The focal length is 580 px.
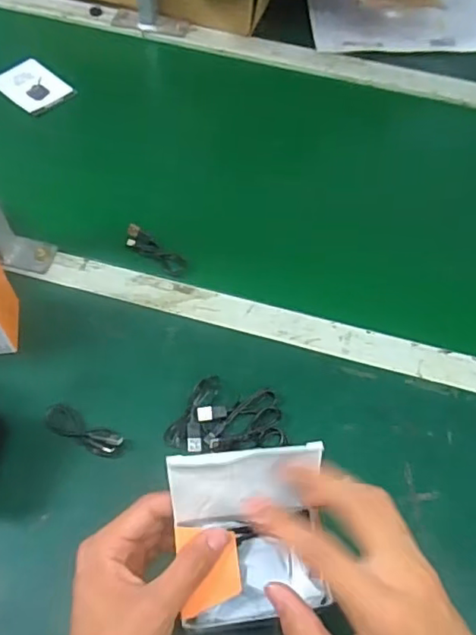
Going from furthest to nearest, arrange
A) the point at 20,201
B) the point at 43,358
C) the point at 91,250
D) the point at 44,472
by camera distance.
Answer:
1. the point at 91,250
2. the point at 20,201
3. the point at 43,358
4. the point at 44,472

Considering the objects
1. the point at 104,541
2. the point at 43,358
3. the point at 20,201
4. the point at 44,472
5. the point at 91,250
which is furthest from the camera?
the point at 91,250

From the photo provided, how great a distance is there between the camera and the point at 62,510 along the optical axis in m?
0.484

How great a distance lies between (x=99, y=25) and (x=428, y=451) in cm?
74.0

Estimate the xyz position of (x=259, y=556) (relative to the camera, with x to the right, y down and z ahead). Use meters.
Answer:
(0.014, 0.158, 0.370)

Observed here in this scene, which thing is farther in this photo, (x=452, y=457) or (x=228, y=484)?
(x=452, y=457)

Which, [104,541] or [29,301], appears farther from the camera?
[29,301]

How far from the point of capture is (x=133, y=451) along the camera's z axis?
508 millimetres

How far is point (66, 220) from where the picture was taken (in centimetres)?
84.9

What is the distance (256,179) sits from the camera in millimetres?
900

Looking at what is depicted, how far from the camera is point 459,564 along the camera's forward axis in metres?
0.481

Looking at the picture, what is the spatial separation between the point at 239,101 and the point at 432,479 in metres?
0.605

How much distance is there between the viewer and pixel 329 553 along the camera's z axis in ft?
0.988

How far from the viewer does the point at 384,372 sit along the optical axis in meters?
0.572

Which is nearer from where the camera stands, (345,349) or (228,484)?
(228,484)

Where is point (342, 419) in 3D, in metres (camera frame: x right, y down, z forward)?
(0.099, 0.097, 0.540)

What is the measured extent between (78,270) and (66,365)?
0.385 ft

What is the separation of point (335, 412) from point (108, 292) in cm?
26.4

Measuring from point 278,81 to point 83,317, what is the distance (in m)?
0.473

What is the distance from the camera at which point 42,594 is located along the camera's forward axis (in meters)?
0.448

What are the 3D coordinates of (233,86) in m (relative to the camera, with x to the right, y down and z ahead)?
(-0.007, -0.328, 0.865)

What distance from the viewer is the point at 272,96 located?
864 mm

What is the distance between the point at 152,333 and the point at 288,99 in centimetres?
45.5
